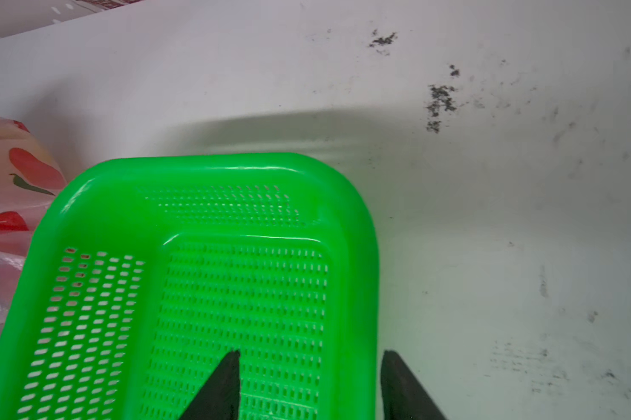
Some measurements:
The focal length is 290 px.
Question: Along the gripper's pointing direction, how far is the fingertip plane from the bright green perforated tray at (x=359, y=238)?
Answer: 2.9 inches

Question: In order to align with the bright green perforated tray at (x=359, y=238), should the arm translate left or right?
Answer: right

